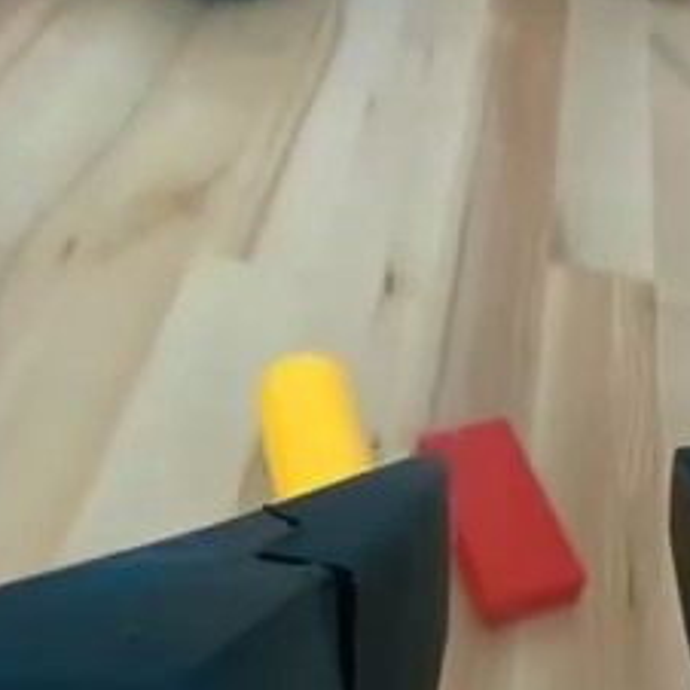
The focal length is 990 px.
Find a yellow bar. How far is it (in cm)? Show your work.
Pixel: (309, 419)
Edges: (261, 434), (355, 406)
Size in the image = sqrt((355 - 261)^2 + (434 - 406)^2) = 98 px
Actual size: about 2.9 cm
Distance = focal length * actual size / size in the image = 990 * 2.9 / 98 = 29.3 cm
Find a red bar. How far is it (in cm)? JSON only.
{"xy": [502, 520], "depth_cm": 28.8}
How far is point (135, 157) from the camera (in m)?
0.405
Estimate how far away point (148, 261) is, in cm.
36.4
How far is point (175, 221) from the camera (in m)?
0.381
